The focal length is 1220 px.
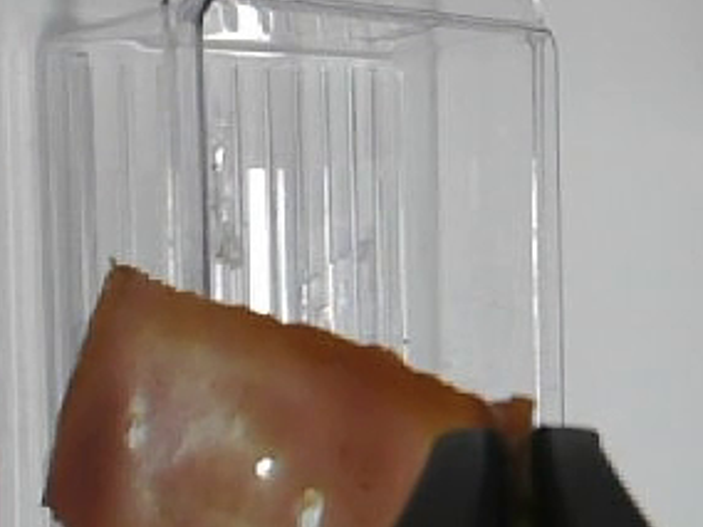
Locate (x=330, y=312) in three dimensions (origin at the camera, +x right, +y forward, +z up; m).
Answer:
(-0.006, 0.336, -0.013)

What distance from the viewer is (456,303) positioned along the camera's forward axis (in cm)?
38.2

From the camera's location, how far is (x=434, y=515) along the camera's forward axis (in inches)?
3.89

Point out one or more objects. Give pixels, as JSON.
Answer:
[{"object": "bacon strip", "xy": [241, 498]}]

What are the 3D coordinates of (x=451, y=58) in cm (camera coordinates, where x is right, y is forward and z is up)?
(3.1, 37.4, 6.4)

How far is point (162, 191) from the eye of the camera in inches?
11.38

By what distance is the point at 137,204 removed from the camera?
0.284 m

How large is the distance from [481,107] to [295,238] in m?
0.091

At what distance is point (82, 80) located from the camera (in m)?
0.271

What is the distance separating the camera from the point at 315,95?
1.076 ft

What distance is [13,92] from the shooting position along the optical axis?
10.17 inches

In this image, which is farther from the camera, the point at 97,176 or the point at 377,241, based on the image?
the point at 377,241

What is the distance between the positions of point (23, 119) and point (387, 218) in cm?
12.2

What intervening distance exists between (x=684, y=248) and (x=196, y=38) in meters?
0.342

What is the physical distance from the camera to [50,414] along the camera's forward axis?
270 millimetres

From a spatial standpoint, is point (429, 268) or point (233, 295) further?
point (429, 268)

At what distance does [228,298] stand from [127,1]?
75 mm

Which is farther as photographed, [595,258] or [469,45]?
[595,258]
